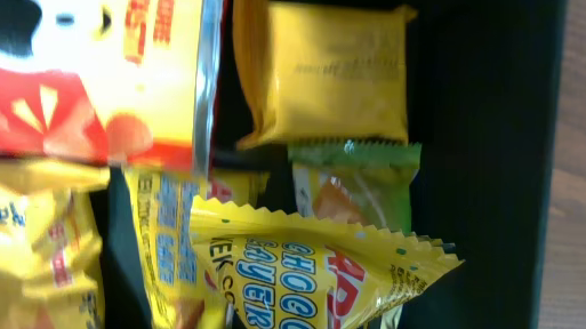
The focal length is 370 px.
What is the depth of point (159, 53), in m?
0.084
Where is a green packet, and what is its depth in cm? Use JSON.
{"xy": [353, 175], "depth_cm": 14.9}
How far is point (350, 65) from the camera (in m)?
0.138
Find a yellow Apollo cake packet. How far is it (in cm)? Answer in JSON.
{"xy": [320, 54], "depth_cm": 13.5}
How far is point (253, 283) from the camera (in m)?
0.069
